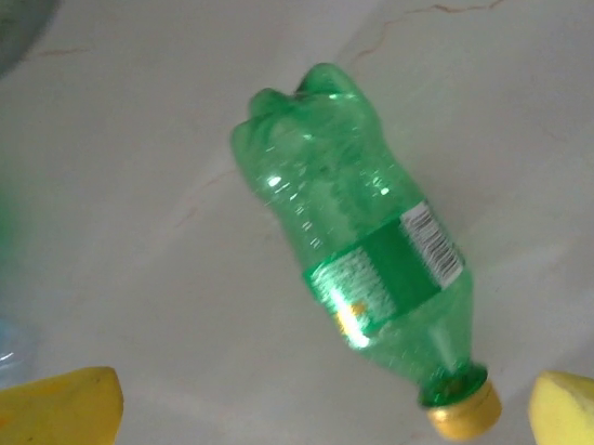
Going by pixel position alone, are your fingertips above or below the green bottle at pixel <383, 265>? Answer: Below
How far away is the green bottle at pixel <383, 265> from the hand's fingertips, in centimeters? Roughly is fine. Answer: Roughly 7 cm
